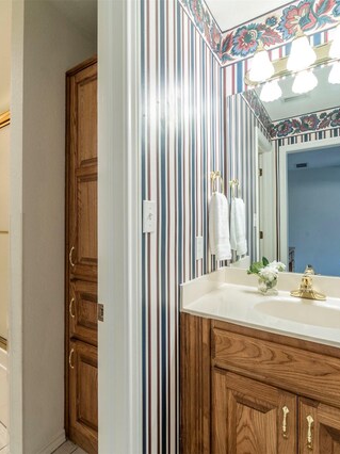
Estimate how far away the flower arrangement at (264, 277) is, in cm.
137.5
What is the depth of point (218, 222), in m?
1.365
